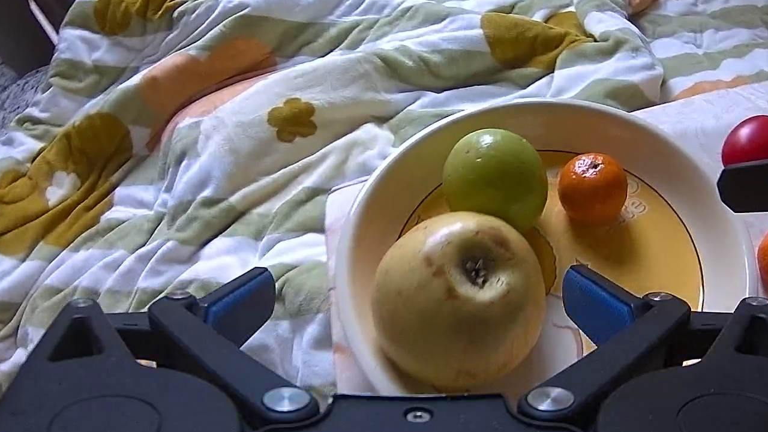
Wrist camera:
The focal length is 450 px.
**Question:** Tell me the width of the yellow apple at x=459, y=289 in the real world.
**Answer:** 2.6 inches

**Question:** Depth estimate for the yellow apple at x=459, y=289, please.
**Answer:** 5.7 inches

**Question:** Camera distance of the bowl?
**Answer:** 8.0 inches

